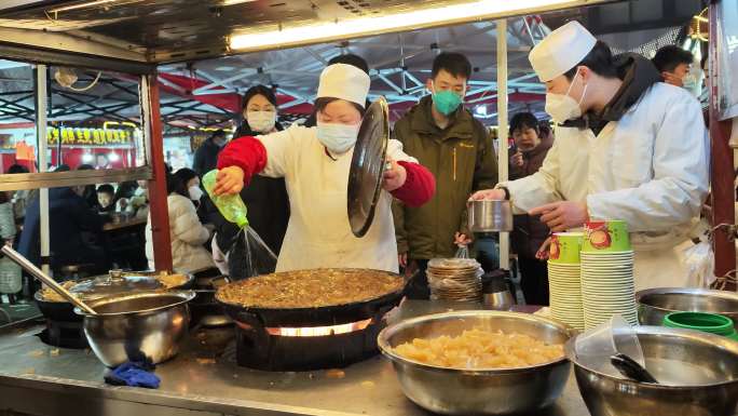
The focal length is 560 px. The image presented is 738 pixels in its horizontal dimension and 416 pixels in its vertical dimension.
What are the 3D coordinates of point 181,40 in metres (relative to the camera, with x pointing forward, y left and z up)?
(2.45, 0.83, 0.74)

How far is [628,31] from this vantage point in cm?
550

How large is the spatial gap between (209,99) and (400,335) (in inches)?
268

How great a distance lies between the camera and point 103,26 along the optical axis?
224 centimetres

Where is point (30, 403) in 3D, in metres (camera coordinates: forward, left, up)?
(1.67, 1.02, -0.59)

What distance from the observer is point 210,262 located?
16.2ft

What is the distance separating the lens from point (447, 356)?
1312 millimetres

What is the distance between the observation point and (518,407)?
1.20 m

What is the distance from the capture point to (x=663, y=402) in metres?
0.96

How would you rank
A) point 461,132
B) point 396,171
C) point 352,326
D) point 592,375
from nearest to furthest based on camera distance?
point 592,375 → point 352,326 → point 396,171 → point 461,132

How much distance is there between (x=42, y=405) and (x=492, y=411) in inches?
52.2

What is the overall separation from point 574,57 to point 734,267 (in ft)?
3.46

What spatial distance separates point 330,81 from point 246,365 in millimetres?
1169

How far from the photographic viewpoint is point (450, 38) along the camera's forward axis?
574 cm

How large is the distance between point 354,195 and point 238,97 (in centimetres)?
618

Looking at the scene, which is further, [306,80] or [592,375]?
[306,80]

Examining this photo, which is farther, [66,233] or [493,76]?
[493,76]

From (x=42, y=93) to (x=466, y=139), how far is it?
3.35m

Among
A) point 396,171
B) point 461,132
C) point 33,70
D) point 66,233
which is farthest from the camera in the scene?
point 66,233

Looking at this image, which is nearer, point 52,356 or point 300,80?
point 52,356

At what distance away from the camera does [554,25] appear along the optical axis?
512 cm

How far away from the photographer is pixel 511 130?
454cm

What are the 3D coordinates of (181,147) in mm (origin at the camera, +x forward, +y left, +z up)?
(11133, 3752, 1211)
